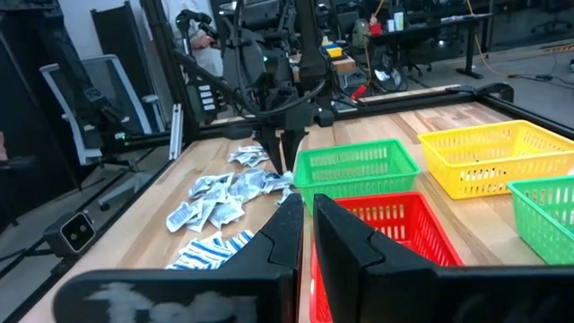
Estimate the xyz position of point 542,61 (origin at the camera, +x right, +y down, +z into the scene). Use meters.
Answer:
(3.349, -1.290, 3.765)

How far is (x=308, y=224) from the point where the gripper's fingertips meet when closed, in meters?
0.274

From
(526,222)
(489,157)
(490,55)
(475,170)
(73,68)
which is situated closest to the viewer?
(526,222)

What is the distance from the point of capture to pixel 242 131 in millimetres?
752

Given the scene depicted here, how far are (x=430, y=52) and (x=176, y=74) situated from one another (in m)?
4.133

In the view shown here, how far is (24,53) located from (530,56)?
5.832 m

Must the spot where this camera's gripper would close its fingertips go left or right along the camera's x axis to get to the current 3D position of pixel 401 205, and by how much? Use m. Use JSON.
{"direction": "right", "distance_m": 0.111}

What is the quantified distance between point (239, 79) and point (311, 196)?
0.600 ft

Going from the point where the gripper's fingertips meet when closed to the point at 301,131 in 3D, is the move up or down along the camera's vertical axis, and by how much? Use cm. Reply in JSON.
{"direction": "up", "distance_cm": 6.7}

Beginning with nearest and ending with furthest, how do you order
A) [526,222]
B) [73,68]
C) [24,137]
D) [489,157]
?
[526,222] → [489,157] → [73,68] → [24,137]

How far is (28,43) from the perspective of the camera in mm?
2288

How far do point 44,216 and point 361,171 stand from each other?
2707 mm

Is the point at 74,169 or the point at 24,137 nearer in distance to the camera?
the point at 24,137

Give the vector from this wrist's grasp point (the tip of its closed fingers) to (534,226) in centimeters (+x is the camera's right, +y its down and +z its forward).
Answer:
(21.9, 4.2, 15.6)

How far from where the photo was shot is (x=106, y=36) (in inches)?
129.95

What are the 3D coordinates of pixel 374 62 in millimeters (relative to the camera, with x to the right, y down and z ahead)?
(1088, -1200, 3555)

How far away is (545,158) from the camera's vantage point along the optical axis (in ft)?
1.080

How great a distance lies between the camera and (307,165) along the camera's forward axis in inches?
17.81

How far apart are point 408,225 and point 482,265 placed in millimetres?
73

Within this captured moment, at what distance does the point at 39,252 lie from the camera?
182.6 cm

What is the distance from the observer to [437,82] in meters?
3.641

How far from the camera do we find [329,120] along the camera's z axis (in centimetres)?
50.8

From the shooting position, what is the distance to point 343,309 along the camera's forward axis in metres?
0.077

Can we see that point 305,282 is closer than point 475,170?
Yes

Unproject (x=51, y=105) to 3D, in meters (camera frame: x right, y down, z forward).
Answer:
(-1.971, -0.464, 2.432)

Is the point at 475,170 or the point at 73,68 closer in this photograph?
the point at 475,170

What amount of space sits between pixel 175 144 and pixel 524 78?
167.96 inches
